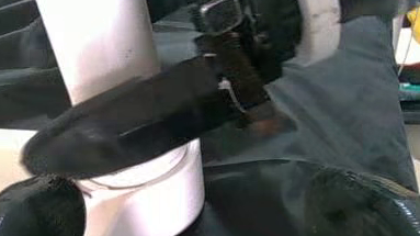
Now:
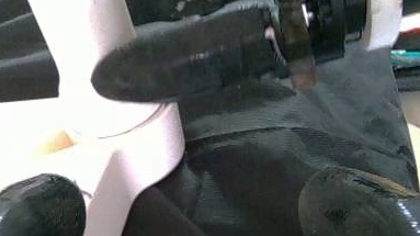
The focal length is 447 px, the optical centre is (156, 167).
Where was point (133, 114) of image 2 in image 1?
moved
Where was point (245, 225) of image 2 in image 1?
out of view
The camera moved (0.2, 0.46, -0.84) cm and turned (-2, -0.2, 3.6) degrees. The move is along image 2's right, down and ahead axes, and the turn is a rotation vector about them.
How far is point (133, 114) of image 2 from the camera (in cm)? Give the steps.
In image 1: it moved, so can't triangulate
Depth ≈ 21.2 cm
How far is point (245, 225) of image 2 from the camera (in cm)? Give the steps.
In image 1: out of view, so can't triangulate
Depth ≈ 20.7 cm
